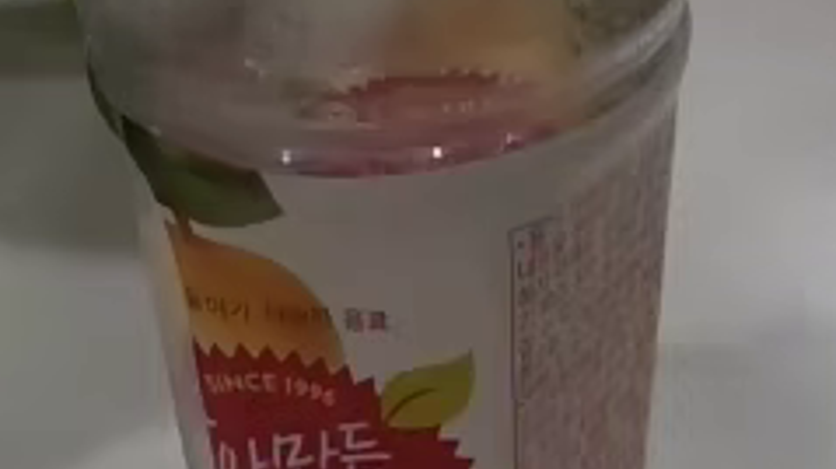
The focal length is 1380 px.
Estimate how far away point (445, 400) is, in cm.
15.2
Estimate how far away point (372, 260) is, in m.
0.139
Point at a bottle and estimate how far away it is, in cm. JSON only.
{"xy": [386, 12], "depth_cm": 12.6}
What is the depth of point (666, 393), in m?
0.304
